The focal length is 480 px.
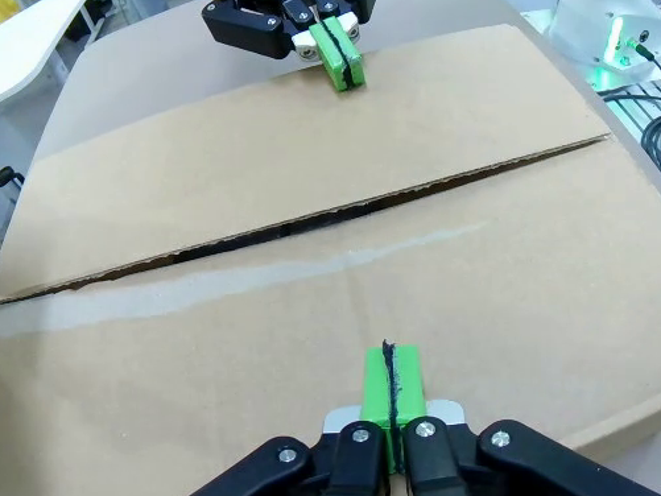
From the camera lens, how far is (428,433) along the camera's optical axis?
0.325 ft

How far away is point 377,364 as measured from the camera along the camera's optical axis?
133mm

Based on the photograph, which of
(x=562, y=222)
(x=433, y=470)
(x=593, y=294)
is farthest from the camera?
(x=562, y=222)

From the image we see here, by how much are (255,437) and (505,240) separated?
0.393 ft

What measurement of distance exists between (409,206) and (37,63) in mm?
859

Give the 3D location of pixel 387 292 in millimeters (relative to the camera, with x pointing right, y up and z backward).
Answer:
(21, -17, -180)

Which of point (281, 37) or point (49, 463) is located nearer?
point (49, 463)

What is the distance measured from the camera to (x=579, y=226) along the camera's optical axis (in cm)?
17.8

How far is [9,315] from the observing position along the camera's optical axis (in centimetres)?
21.4

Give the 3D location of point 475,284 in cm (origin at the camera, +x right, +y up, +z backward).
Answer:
(5.4, -1.4, -17.3)

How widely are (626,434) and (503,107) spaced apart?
16.4 centimetres

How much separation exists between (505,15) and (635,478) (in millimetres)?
468

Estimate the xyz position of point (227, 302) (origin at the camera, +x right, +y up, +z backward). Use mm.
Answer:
(-42, -22, -189)

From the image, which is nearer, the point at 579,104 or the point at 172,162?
the point at 579,104

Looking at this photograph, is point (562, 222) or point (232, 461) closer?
point (232, 461)

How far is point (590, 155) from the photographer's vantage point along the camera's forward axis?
19.8 cm

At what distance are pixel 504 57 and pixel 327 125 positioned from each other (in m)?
0.114

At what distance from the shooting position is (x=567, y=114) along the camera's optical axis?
21.3 cm

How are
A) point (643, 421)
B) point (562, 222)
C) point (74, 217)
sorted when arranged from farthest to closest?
point (74, 217)
point (562, 222)
point (643, 421)

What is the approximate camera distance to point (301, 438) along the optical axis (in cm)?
14.4

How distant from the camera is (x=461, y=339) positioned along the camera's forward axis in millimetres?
154

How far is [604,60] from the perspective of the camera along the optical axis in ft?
1.872

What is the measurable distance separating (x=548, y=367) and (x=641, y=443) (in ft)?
0.448
